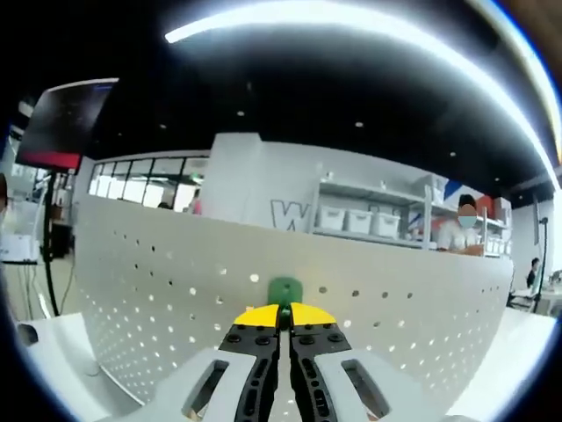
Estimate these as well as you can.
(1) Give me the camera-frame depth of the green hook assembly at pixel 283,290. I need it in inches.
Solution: It's 4.9 in away.
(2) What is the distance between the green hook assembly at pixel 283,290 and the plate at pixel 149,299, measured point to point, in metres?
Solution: approx 0.138 m
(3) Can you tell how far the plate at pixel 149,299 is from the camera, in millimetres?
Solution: Around 137 mm.
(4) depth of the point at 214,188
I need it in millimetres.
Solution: The depth is 2606 mm.
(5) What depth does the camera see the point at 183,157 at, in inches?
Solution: It's roughly 134.9 in from the lens.
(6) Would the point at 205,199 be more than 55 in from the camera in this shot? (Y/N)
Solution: Y
